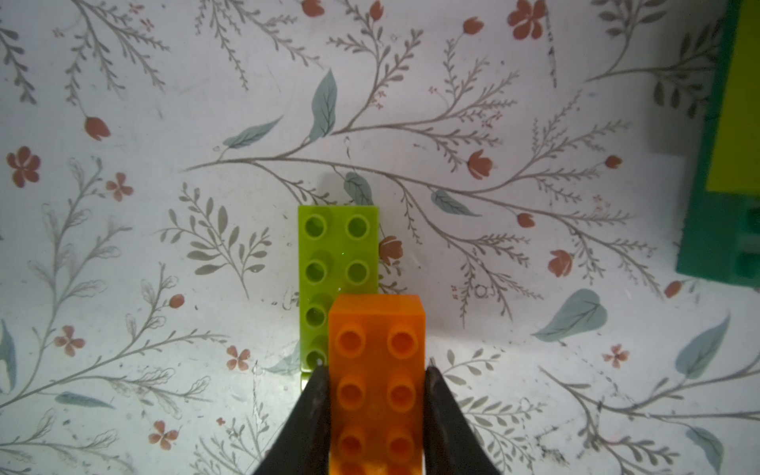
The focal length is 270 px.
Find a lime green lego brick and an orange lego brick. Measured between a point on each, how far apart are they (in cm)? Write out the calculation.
Lime green lego brick: pixel (339, 256), depth ≈ 10.1 cm
Orange lego brick: pixel (376, 347), depth ≈ 8.3 cm
Offset in the image plane ≈ 2.9 cm
Depth offset = 10.1 − 8.3 = 1.8 cm
Straight-line distance = √(offset in the image plane² + depth offset²) = √(2.9² + 1.8²) = 3.4 cm
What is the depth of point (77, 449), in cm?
13.5
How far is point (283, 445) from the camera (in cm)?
6.2
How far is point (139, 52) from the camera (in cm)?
12.0
